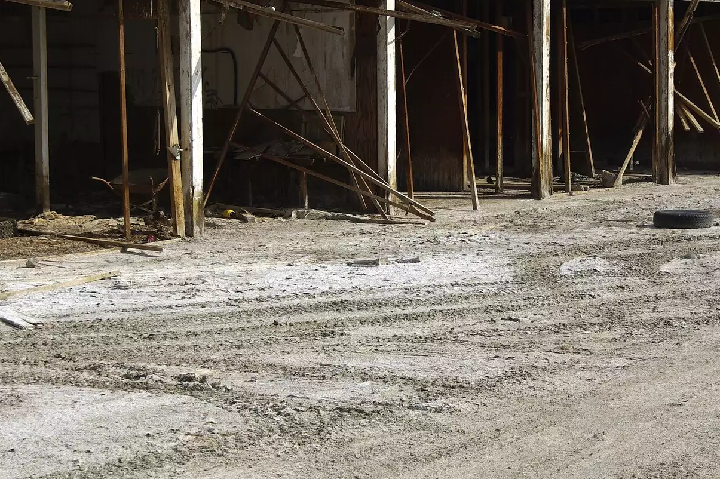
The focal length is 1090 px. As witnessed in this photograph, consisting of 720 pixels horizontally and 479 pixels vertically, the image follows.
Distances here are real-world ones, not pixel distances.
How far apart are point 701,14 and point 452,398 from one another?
606 inches

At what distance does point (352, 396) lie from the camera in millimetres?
5946

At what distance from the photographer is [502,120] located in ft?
59.0

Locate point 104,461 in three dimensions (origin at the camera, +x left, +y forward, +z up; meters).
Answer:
(1.15, 4.97, -1.00)

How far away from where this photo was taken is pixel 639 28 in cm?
1861

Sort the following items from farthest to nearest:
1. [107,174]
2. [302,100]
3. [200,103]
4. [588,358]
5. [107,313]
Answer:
[107,174]
[302,100]
[200,103]
[107,313]
[588,358]

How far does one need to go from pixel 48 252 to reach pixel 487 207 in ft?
20.5

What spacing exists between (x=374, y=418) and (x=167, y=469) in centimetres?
116

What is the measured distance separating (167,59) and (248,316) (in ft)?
15.0

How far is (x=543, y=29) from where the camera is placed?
1531 centimetres

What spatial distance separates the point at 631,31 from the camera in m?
17.8

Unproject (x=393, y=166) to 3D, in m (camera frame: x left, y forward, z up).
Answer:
(-0.42, 13.73, 0.93)

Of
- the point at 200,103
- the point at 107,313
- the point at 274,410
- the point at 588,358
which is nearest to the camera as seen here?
the point at 274,410

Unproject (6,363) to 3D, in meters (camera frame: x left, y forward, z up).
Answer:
(2.15, 6.73, -0.76)

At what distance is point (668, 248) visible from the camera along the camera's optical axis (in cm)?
1095

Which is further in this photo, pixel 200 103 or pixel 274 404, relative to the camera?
pixel 200 103

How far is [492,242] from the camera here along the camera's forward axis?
37.7 feet

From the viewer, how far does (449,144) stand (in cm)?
1679

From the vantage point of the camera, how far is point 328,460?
495cm

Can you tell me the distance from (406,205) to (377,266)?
11.9 feet

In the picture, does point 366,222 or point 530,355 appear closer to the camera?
point 530,355

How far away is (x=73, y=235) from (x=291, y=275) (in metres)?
3.37

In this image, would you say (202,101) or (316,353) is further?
(202,101)
